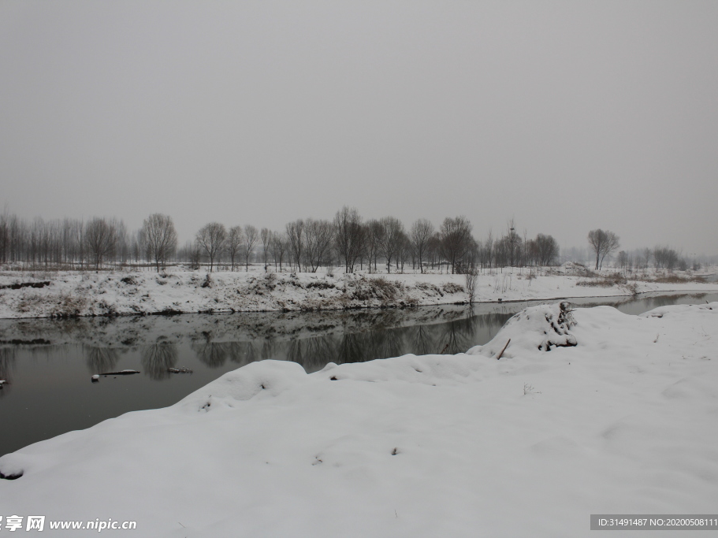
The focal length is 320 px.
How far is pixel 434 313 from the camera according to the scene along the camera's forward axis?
89.2 ft

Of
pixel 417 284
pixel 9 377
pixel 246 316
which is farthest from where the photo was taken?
pixel 417 284

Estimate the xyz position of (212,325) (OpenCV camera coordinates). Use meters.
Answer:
(-8.94, 3.49, 20.42)

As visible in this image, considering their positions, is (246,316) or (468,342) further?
(246,316)

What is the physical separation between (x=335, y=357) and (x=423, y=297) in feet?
67.5

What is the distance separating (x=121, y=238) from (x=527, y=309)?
248ft

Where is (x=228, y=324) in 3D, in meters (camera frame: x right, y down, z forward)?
(-8.25, 3.52, 21.09)

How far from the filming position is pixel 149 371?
1155cm

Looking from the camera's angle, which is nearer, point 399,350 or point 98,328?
point 399,350

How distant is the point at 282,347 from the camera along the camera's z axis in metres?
15.4

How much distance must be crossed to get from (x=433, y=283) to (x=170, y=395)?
29.6 m

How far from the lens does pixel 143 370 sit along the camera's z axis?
11.6m

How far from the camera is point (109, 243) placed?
45189mm

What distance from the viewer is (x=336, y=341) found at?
665 inches

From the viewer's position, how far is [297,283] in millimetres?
29536

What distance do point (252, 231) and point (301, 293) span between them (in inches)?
1282

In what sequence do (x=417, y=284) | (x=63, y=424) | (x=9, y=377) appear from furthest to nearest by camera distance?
1. (x=417, y=284)
2. (x=9, y=377)
3. (x=63, y=424)

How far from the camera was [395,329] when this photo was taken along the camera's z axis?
786 inches

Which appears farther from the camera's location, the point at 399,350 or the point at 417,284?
the point at 417,284

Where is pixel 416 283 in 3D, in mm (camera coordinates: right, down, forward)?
(6305, 1520, 34482)

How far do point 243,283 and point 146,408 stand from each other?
20434 mm

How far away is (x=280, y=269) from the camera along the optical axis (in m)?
51.5

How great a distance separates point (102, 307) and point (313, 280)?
15260 millimetres
